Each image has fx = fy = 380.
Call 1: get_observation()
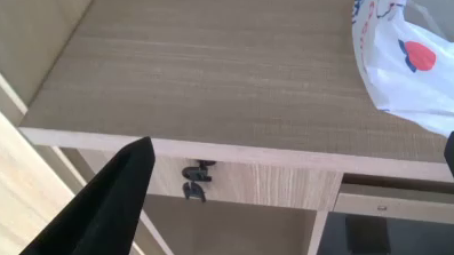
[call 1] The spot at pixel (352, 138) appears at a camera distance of 34.5 centimetres.
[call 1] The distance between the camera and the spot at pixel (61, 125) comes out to 38.5 centimetres.
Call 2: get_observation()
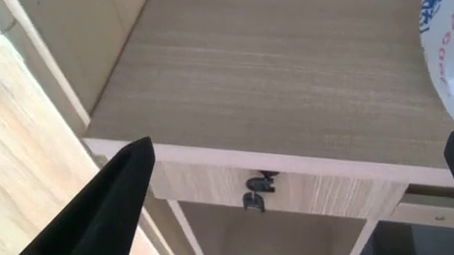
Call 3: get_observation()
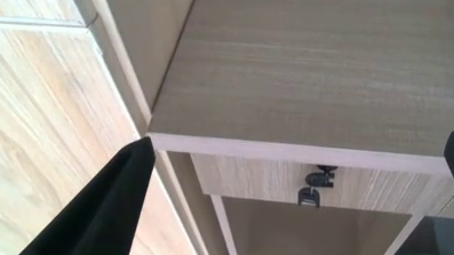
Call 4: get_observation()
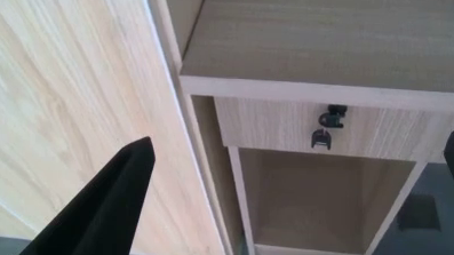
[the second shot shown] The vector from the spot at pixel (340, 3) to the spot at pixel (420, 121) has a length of 19.8 centimetres.
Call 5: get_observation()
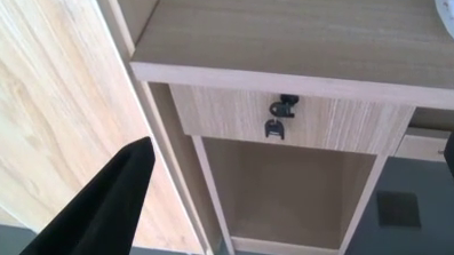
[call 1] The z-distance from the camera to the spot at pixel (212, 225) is 91.4 centimetres.
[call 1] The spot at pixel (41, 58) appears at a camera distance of 42.3 centimetres.
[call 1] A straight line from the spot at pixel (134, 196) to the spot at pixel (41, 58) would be 36.1 centimetres long.
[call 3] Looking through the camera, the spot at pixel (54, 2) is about 27.5 centimetres away.
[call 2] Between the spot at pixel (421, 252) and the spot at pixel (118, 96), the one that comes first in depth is the spot at pixel (118, 96).
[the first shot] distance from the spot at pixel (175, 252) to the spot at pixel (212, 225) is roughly 16.4 centimetres
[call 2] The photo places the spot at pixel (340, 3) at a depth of 47.5 centimetres.
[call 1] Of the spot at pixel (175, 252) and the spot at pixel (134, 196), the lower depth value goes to the spot at pixel (134, 196).
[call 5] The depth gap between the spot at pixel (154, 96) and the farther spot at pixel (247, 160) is 51.1 centimetres.
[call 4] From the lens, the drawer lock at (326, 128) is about 46.3 centimetres away.
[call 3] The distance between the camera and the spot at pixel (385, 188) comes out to 40.4 centimetres.
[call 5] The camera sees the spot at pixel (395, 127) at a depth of 45.3 centimetres.
